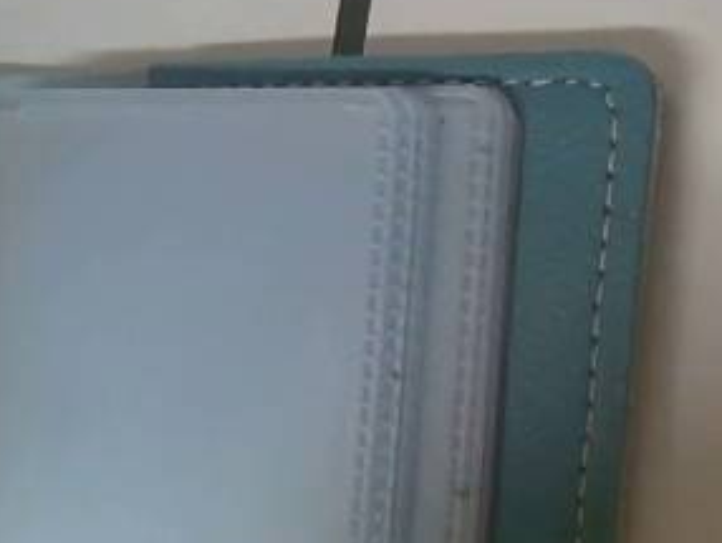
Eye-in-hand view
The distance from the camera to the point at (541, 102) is 9.2 cm.
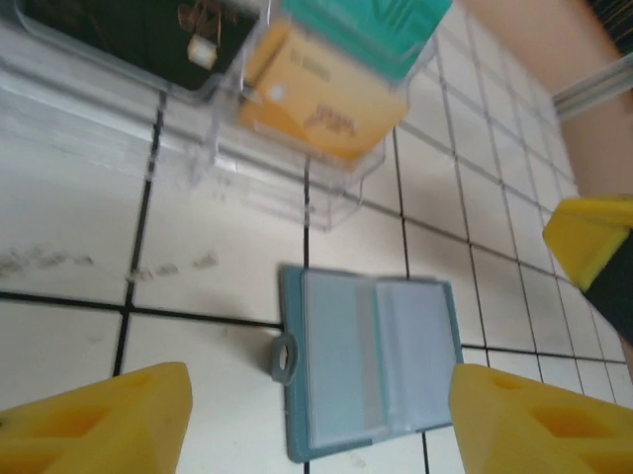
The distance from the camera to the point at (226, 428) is 18.4 cm.
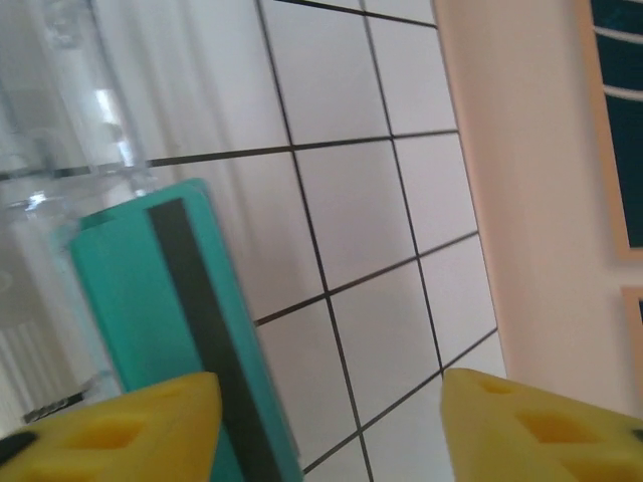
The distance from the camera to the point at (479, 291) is 38.1 cm.
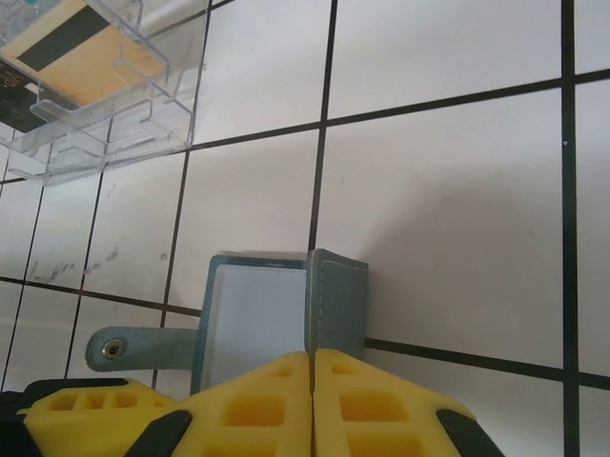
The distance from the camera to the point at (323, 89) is 18.9 cm.
